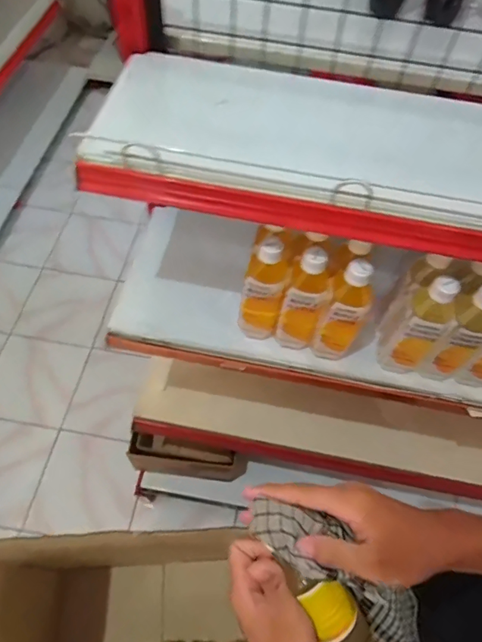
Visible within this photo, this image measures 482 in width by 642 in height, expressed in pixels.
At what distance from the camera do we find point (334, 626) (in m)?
0.36

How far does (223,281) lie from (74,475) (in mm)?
919

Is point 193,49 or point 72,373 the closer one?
point 193,49

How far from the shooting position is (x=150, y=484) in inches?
49.04

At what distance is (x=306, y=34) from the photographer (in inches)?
24.96

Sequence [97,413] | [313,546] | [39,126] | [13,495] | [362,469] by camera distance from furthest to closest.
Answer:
1. [39,126]
2. [97,413]
3. [13,495]
4. [362,469]
5. [313,546]

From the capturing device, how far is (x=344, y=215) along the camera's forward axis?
1.716ft

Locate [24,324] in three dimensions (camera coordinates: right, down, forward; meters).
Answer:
(-0.783, 0.014, 1.629)

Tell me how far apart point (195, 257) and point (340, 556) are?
1.833 feet

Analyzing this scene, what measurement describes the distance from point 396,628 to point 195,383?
0.73m

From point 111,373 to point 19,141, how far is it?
1.09 m

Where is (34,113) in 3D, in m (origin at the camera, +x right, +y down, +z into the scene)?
(-0.930, -0.938, 2.033)

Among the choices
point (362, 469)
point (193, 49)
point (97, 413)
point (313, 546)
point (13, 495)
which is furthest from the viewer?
point (97, 413)

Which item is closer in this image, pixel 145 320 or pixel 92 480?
pixel 145 320

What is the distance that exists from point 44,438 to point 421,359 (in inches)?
45.24

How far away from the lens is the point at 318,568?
0.34m

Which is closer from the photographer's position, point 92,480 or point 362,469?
point 362,469

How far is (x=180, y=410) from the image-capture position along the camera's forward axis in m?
1.22

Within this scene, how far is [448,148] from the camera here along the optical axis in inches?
26.58

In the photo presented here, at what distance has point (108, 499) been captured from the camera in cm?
138.7

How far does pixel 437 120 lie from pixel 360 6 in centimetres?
18.6

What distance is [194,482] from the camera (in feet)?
4.08

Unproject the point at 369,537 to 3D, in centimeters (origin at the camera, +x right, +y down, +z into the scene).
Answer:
(9.9, 16.7, 34.8)
